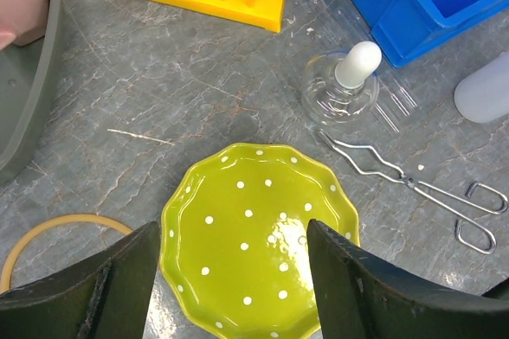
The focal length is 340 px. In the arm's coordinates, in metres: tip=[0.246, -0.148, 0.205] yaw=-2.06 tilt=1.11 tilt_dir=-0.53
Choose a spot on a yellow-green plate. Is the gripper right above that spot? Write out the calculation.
Yellow-green plate: at (238, 213)
Spot straight below the gripper: (217, 249)
Gap right in the image ≈ 0.021 m
Gap up in the image ≈ 0.036 m
Image right, in the arm's axes = (cos(yaw), sin(yaw)) = (cos(-2.06), sin(-2.06)) = (-0.470, -0.883)
Image up, in the arm's axes = (-sin(yaw), cos(yaw)) = (0.883, -0.470)
Move = gap right × image right + gap up × image up = 0.021 × (-0.470, -0.883) + 0.036 × (0.883, -0.470) = (0.022, -0.035) m
Goal = tip + move = (0.246, -0.148) + (0.022, -0.035) = (0.268, -0.183) m
Length of the move = √(0.022² + (-0.035)²) = 0.041 m
Lined up (within 0.02 m)? 0.041 ≥ 0.02, so no
